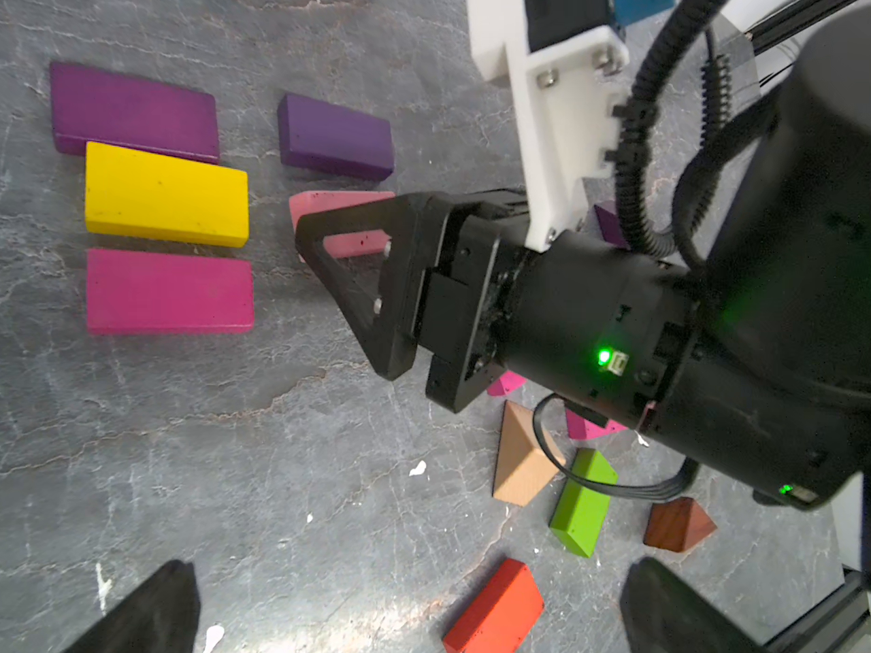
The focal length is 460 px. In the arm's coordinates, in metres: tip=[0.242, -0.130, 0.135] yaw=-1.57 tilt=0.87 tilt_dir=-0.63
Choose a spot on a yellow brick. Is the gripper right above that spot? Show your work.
Yellow brick: pixel (150, 194)
Where the gripper would land: (238, 495)
Offset right in the image: about -0.046 m
Offset up in the image: about 0.113 m
Image right, in the arm's axes = (cos(yaw), sin(yaw)) = (cos(-1.57), sin(-1.57)) = (0.001, -1.000)
Image up, in the arm's axes = (-sin(yaw), cos(yaw)) = (1.000, 0.001)
Move = offset right * image right + offset up * image up = -0.046 * (0.001, -1.000) + 0.113 * (1.000, 0.001) = (0.113, 0.046) m
Target = tip + move = (0.242, -0.130) + (0.113, 0.046) = (0.355, -0.084) m
Length of the move = sqrt(0.113^2 + 0.046^2) = 0.122 m
Lined up (within 0.02 m)? 0.122 >= 0.02, so no
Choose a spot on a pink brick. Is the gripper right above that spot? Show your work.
Pink brick: pixel (146, 291)
Where the gripper would land: (238, 495)
Offset right in the image: about -0.043 m
Offset up in the image: about 0.076 m
Image right, in the arm's axes = (cos(yaw), sin(yaw)) = (cos(-1.57), sin(-1.57)) = (0.001, -1.000)
Image up, in the arm's axes = (-sin(yaw), cos(yaw)) = (1.000, 0.001)
Move = offset right * image right + offset up * image up = -0.043 * (0.001, -1.000) + 0.076 * (1.000, 0.001) = (0.076, 0.043) m
Target = tip + move = (0.242, -0.130) + (0.076, 0.043) = (0.318, -0.087) m
Length of the move = sqrt(0.076^2 + 0.043^2) = 0.087 m
Lined up (within 0.02 m)? 0.087 >= 0.02, so no
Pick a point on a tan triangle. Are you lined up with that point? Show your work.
Tan triangle: pixel (527, 470)
Where the gripper would land: (238, 495)
Offset right in the image: about 0.160 m
Offset up in the image: about 0.002 m
Image right, in the arm's axes = (cos(yaw), sin(yaw)) = (cos(-1.57), sin(-1.57)) = (0.001, -1.000)
Image up, in the arm's axes = (-sin(yaw), cos(yaw)) = (1.000, 0.001)
Move = offset right * image right + offset up * image up = 0.160 * (0.001, -1.000) + 0.002 * (1.000, 0.001) = (0.002, -0.160) m
Target = tip + move = (0.242, -0.130) + (0.002, -0.160) = (0.244, -0.290) m
Length of the move = sqrt(0.002^2 + (-0.160)^2) = 0.160 m
Lined up (within 0.02 m)? 0.160 >= 0.02, so no
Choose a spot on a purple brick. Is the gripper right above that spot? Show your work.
Purple brick: pixel (332, 138)
Where the gripper would land: (238, 495)
Offset right in the image: about 0.032 m
Offset up in the image: about 0.163 m
Image right, in the arm's axes = (cos(yaw), sin(yaw)) = (cos(-1.57), sin(-1.57)) = (0.001, -1.000)
Image up, in the arm's axes = (-sin(yaw), cos(yaw)) = (1.000, 0.001)
Move = offset right * image right + offset up * image up = 0.032 * (0.001, -1.000) + 0.163 * (1.000, 0.001) = (0.163, -0.032) m
Target = tip + move = (0.242, -0.130) + (0.163, -0.032) = (0.405, -0.162) m
Length of the move = sqrt(0.163^2 + (-0.032)^2) = 0.166 m
Lined up (within 0.02 m)? 0.166 >= 0.02, so no
